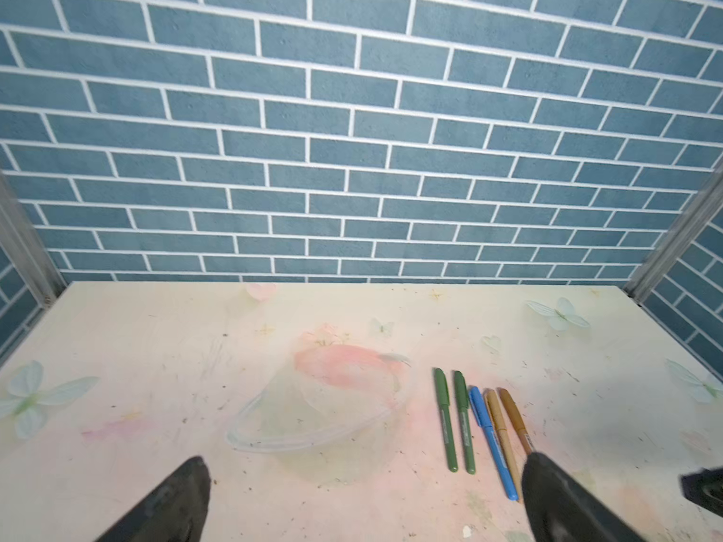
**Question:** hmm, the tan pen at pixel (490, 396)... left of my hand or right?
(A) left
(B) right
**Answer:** (B) right

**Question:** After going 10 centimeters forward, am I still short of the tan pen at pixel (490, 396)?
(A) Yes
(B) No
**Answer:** (A) Yes

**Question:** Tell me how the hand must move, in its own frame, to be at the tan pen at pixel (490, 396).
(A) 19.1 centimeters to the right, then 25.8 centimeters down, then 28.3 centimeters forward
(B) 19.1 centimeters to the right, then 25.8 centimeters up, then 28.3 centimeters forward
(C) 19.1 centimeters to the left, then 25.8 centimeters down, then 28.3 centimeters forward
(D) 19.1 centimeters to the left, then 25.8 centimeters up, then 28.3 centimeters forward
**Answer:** (A) 19.1 centimeters to the right, then 25.8 centimeters down, then 28.3 centimeters forward

